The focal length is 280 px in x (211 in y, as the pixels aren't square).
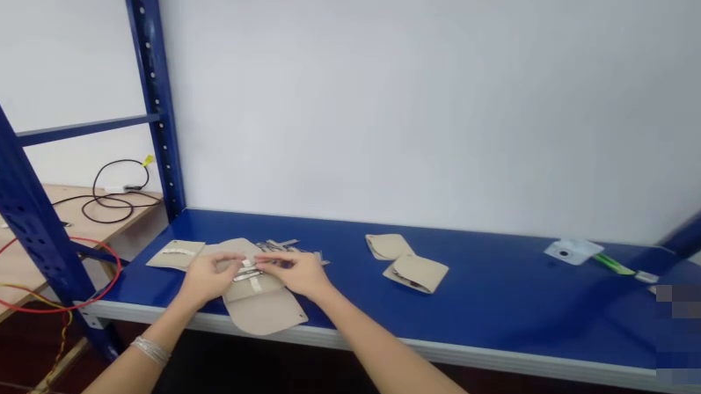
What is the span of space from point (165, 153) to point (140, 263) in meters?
0.338

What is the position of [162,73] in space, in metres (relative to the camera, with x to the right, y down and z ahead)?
(-0.350, -0.321, 0.486)

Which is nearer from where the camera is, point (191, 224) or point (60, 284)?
point (60, 284)

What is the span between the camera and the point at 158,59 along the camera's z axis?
475 millimetres

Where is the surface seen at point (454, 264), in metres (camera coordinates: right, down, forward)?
(0.218, 0.201, 0.706)

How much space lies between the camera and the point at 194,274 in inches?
13.13

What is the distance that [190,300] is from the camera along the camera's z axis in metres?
0.303

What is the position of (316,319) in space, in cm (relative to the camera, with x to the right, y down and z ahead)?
(-4.1, 22.4, 37.0)

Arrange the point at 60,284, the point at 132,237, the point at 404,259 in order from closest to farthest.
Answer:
the point at 60,284 < the point at 404,259 < the point at 132,237

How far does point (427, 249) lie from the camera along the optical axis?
683mm

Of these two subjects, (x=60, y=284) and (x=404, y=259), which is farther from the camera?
(x=404, y=259)

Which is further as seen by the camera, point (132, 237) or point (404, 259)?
point (132, 237)

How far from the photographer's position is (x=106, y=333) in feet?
1.155

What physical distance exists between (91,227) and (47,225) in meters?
0.238

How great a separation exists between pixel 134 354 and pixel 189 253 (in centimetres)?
23.8

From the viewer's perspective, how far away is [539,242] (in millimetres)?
736

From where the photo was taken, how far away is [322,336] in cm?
35.7

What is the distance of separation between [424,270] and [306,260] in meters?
0.227

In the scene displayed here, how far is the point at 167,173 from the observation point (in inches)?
22.80

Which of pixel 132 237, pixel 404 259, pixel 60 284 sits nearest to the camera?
pixel 60 284

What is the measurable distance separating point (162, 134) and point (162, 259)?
0.365 metres

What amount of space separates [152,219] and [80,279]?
41.9 centimetres

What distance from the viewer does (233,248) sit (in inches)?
18.94
